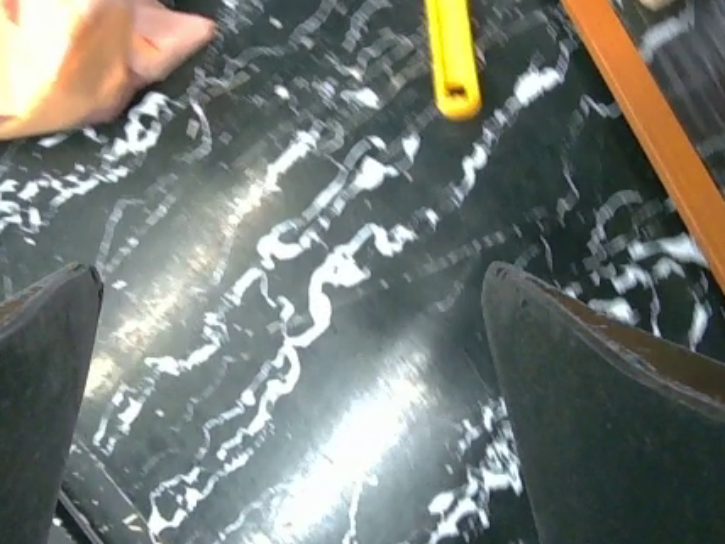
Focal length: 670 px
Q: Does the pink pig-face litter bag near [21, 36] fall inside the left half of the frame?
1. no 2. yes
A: 2. yes
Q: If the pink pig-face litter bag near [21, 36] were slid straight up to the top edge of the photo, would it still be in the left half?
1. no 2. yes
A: 2. yes
